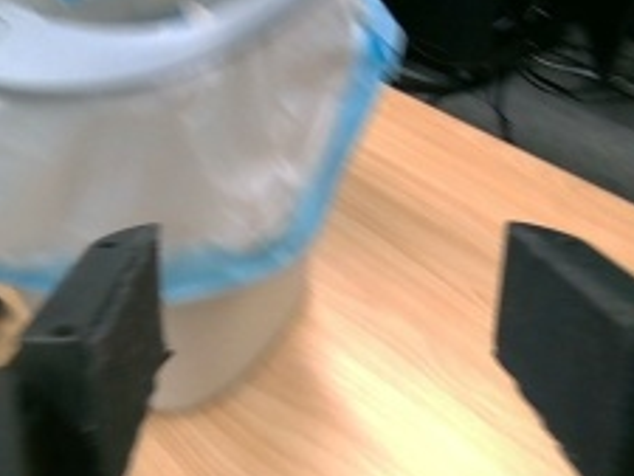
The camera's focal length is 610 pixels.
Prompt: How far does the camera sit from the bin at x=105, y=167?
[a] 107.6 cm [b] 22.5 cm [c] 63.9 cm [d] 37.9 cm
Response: [b] 22.5 cm

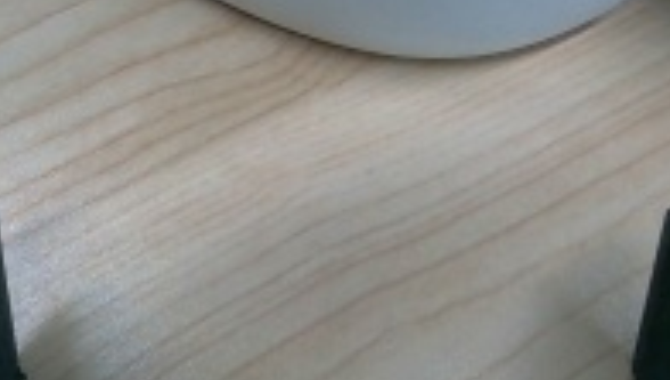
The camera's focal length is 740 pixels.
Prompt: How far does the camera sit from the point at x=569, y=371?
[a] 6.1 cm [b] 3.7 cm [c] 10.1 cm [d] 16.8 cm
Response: [c] 10.1 cm

